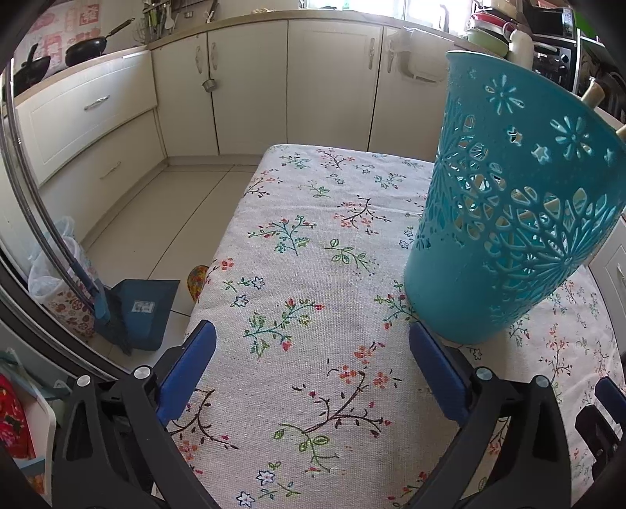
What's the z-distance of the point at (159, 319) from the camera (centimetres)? 55.7 centimetres
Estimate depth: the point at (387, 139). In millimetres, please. 924 millimetres
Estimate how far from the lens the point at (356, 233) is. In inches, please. 8.0 inches
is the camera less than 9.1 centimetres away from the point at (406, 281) no
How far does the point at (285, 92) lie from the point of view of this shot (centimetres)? 84.3 centimetres
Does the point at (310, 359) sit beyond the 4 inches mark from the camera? yes
